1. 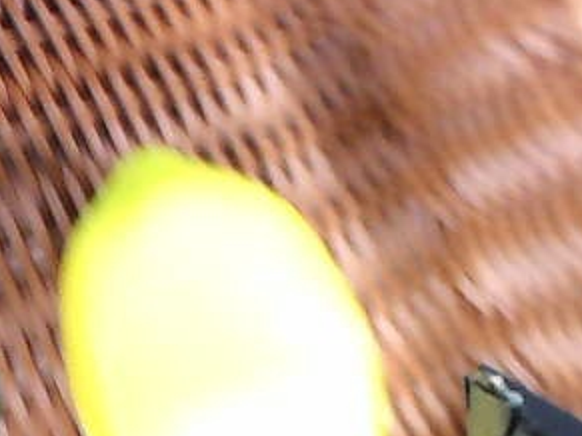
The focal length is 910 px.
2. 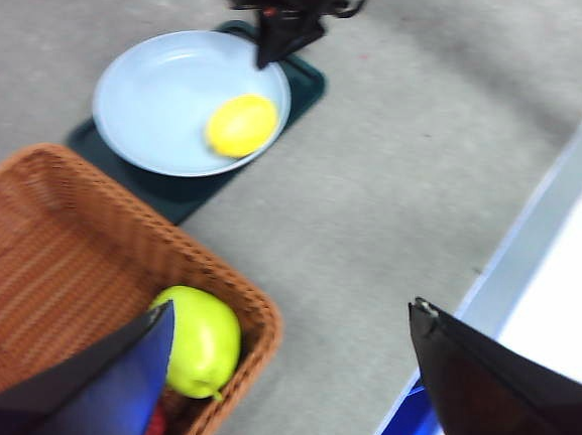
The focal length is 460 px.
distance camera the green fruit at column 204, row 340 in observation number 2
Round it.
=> 32 centimetres from the camera.
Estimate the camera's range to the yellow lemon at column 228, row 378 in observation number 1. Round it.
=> I'd estimate 15 centimetres.
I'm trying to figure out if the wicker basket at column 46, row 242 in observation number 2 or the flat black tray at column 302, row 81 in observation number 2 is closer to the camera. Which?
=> The wicker basket, it seems.
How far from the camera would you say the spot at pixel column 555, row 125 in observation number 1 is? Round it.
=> Somewhere near 18 centimetres.
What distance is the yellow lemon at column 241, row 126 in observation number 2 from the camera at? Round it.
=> Around 47 centimetres.
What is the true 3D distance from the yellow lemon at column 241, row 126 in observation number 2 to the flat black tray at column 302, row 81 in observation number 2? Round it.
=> Straight line: 12 centimetres.
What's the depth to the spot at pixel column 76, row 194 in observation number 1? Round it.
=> Looks like 21 centimetres.
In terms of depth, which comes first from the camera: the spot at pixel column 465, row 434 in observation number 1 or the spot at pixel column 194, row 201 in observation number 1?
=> The spot at pixel column 194, row 201 in observation number 1, I think.
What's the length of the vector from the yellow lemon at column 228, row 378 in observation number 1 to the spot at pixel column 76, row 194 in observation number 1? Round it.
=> 7 centimetres or so.
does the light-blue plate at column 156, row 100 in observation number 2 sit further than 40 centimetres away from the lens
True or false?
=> true
